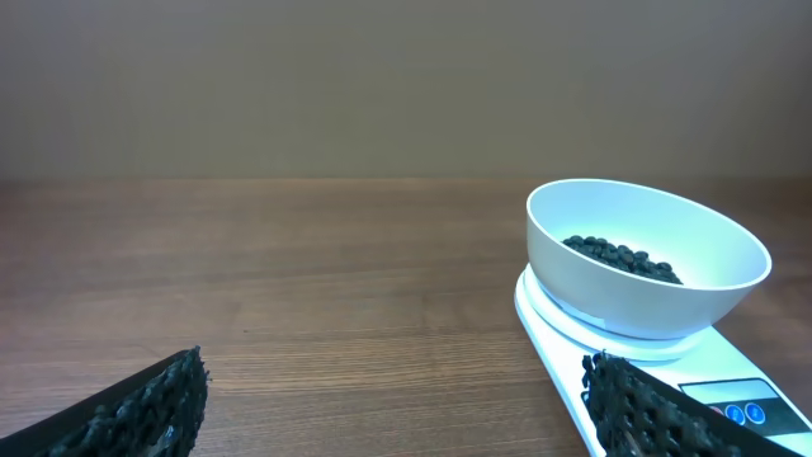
Q: Relative to my fingertips, how far to the side is the bowl at x=643, y=217 in millimeters? A rough figure will do. Just the number. Use signs: + is right.
A: +219
Q: Does the scale at x=694, y=362 appear on the right-hand side relative to the gripper? Reply YES or NO.
A: YES
Q: The bowl at x=643, y=217: still ahead of the fingertips after they advance 600 millimetres in the direction they face? Reply YES or NO.
A: NO
Q: How far forward of the tool tip is the scale at x=694, y=362, along the tool axis in millimeters? A rough figure will do. Just the number.
A: 155
